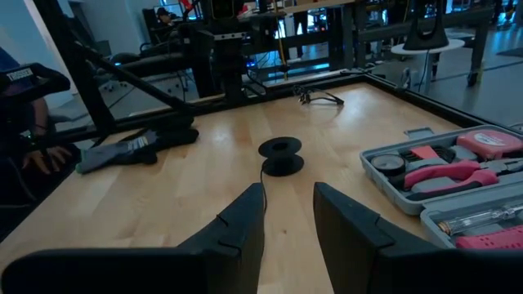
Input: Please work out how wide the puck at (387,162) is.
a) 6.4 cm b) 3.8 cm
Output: b)
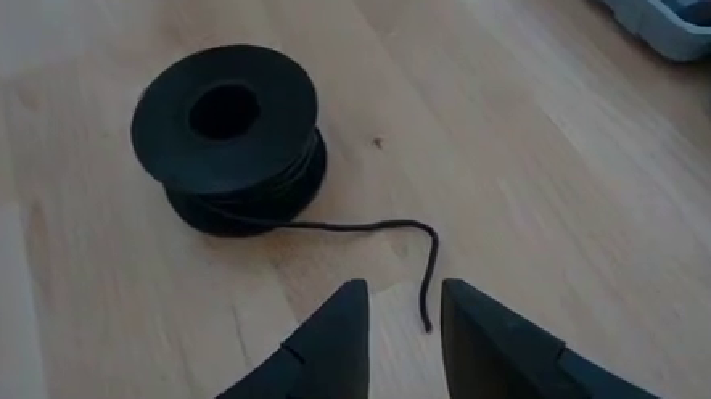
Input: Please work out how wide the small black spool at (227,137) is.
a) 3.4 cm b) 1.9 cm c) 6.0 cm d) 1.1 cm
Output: c)
